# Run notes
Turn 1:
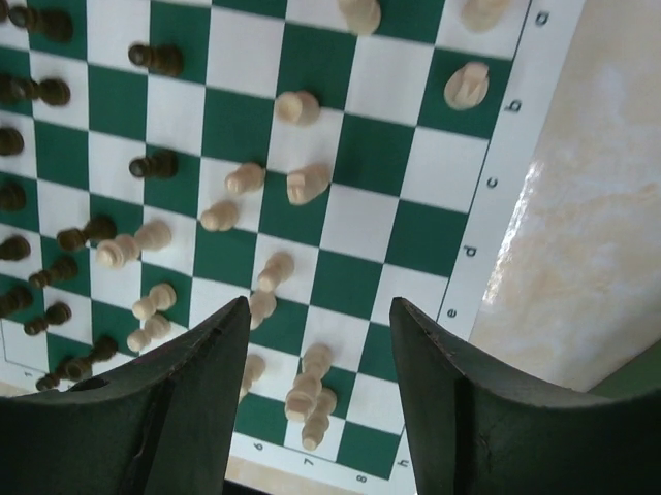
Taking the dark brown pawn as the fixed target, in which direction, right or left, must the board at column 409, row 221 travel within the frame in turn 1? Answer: Left
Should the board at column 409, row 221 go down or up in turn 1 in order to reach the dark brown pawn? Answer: Up
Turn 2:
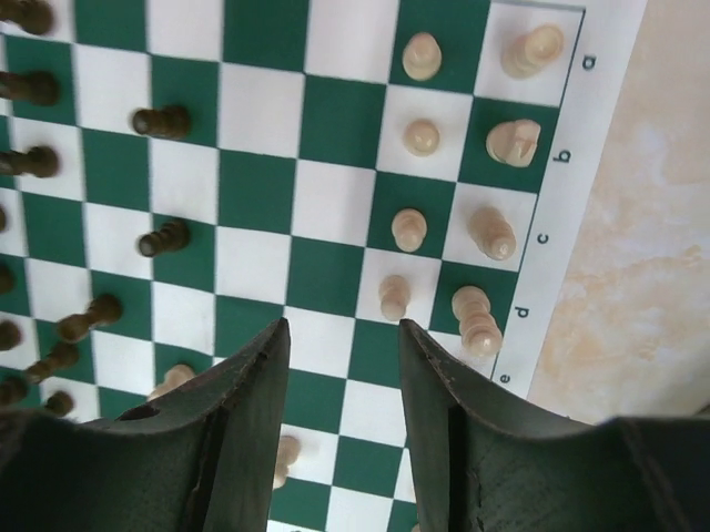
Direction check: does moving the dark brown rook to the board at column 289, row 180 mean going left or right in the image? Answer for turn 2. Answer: Right
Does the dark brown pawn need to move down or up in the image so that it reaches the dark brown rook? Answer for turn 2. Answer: Up
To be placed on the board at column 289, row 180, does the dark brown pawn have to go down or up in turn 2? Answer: Up
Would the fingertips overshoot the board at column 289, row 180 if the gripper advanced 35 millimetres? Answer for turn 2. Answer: No
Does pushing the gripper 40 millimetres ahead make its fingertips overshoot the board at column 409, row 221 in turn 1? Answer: No
